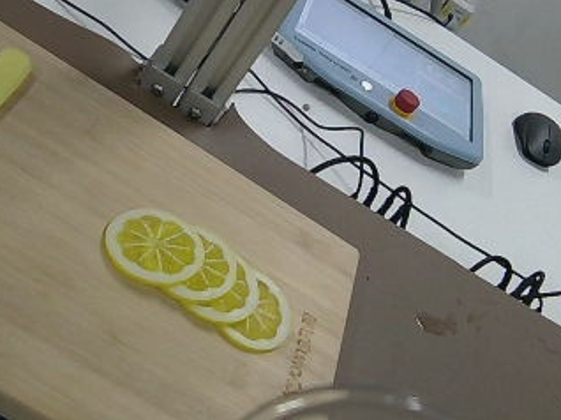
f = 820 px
Operator: Determine the additional camera distance of the spot at pixel x=397, y=383 over the spot at pixel x=60, y=239. Report lengths in cm.
Robot: 10.1 centimetres
Operator: Estimate depth: the spot at pixel x=392, y=242. Report lengths in cm.
Robot: 65.0 centimetres
Operator: Compute the depth of the spot at pixel x=62, y=90 in camera coordinates. Report lengths in cm.
Robot: 53.0 centimetres
Operator: Tell me the distance between the camera and the spot at pixel x=454, y=207. Report lengths in cm.
Robot: 94.0 centimetres
